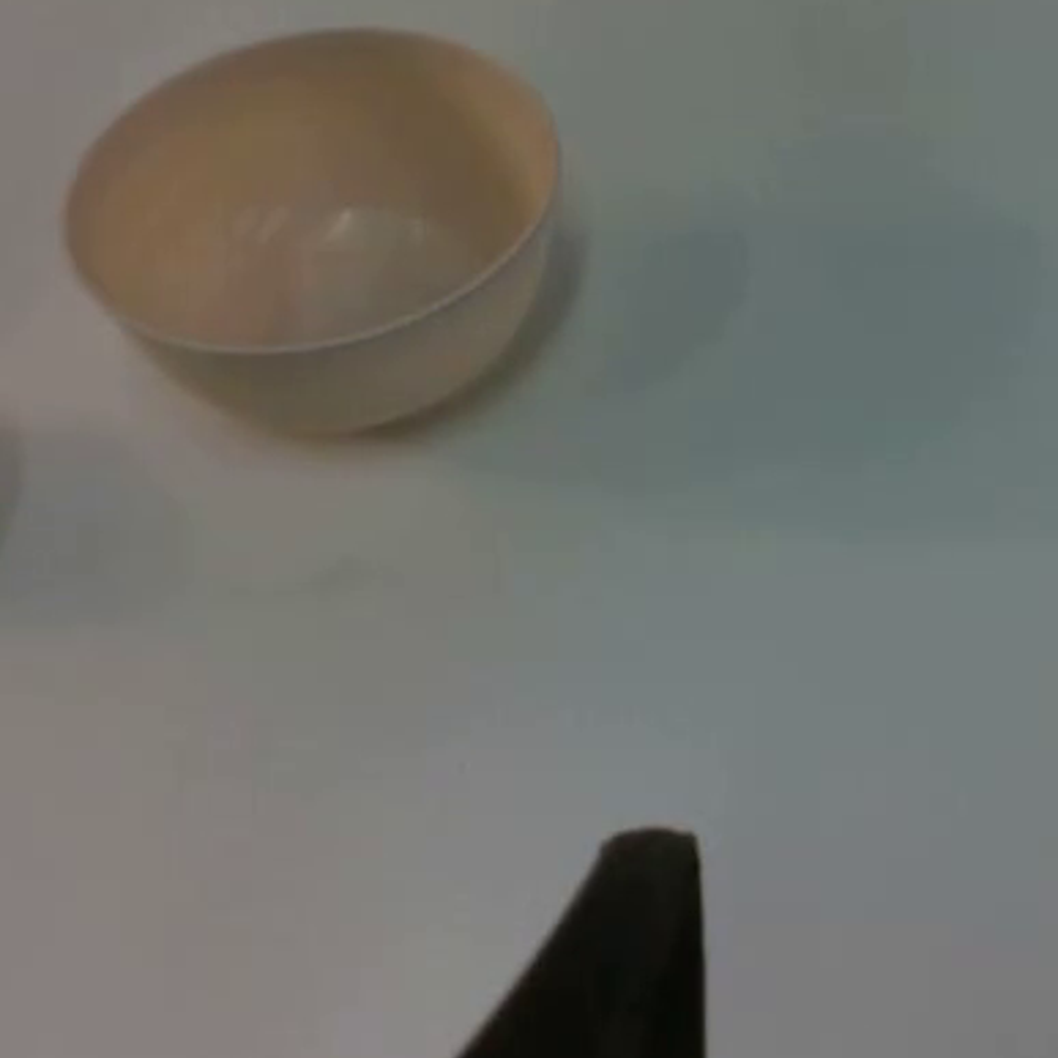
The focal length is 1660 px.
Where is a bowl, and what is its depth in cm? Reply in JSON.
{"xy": [315, 228], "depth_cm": 56.8}
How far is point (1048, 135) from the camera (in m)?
0.606
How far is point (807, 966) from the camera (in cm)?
40.4
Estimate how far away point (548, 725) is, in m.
0.451
